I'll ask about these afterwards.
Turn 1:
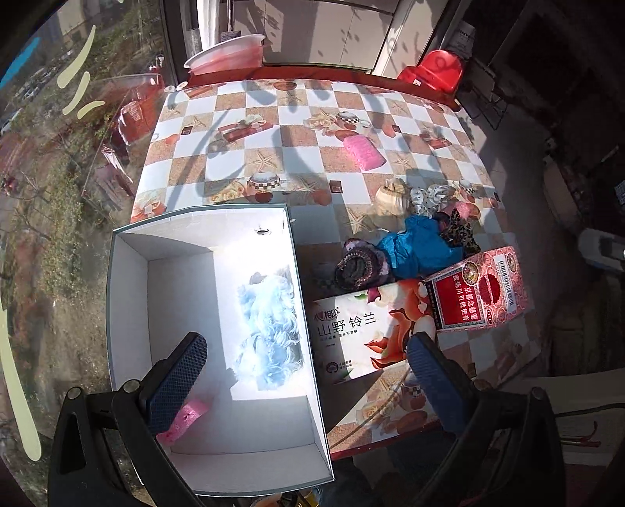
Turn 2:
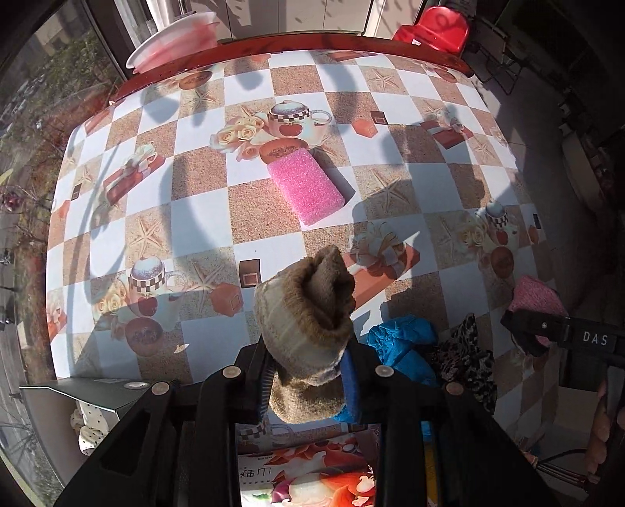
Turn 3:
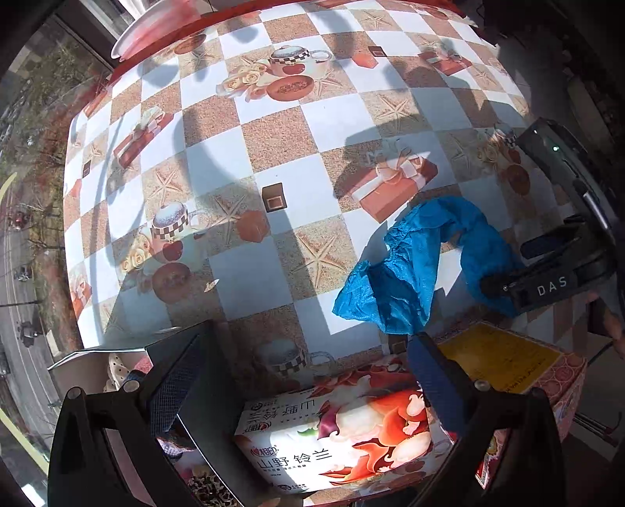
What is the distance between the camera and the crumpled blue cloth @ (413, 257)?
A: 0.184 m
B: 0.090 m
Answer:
A
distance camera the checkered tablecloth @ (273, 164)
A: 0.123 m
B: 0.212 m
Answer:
B
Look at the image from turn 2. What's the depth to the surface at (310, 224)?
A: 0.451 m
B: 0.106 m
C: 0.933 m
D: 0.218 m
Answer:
D
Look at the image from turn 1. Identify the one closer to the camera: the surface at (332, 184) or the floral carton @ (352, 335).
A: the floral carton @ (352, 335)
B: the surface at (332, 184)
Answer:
A
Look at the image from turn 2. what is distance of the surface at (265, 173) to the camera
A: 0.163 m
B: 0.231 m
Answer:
B
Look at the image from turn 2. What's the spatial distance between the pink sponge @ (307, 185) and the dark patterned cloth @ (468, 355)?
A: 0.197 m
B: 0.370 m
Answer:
A
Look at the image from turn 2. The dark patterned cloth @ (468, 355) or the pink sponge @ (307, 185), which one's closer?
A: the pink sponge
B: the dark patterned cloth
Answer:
B
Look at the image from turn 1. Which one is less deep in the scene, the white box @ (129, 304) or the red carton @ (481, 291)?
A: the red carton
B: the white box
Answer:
A
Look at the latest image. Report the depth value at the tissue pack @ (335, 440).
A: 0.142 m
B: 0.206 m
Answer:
A
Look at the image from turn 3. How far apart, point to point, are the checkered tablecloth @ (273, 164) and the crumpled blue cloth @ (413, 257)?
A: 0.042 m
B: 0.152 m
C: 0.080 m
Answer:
B
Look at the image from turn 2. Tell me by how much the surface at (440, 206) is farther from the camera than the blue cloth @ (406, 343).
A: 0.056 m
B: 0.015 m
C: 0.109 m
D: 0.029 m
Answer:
A
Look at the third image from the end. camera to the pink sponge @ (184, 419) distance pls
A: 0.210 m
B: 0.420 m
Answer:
A
